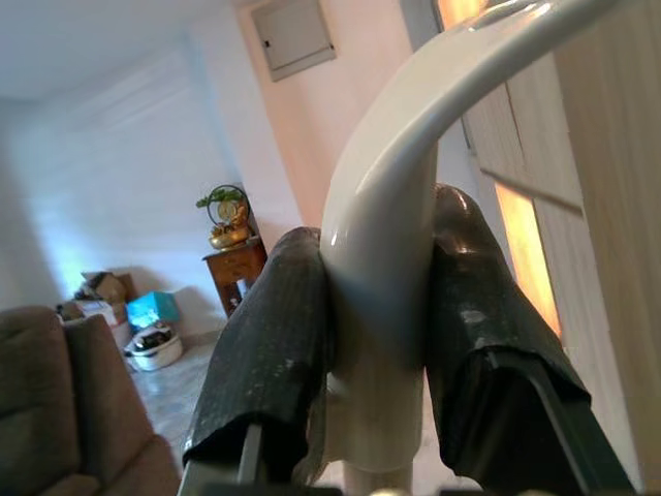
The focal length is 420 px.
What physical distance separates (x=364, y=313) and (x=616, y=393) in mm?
980

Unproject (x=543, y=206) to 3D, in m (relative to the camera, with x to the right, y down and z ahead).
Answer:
(0.503, -0.084, 0.998)

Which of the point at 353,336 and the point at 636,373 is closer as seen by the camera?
the point at 353,336

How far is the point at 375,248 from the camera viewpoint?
6.7 cm

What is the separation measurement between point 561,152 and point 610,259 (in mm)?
207

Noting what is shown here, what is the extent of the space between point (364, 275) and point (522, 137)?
1.11 metres

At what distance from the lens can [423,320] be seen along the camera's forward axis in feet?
0.24

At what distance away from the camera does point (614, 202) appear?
2.303ft

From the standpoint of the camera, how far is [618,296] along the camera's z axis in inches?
29.56

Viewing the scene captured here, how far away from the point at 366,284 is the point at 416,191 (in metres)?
0.02

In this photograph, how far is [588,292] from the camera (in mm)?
836

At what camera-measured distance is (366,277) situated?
7.0 cm

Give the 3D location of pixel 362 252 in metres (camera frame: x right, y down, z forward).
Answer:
(0.005, 0.002, 0.068)

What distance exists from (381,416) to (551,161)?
87.7cm

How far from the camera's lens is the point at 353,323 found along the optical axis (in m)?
0.08

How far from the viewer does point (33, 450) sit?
87.1 cm

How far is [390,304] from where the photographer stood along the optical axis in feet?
0.23

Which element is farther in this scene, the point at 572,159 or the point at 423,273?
the point at 572,159

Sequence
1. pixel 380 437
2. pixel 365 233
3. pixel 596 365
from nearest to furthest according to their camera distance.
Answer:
1. pixel 365 233
2. pixel 380 437
3. pixel 596 365

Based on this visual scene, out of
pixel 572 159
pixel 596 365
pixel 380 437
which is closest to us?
pixel 380 437

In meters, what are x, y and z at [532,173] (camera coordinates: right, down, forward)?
(0.491, -0.168, 1.030)

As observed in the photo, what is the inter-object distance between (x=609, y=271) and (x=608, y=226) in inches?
3.26

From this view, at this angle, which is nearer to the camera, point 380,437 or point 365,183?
point 365,183
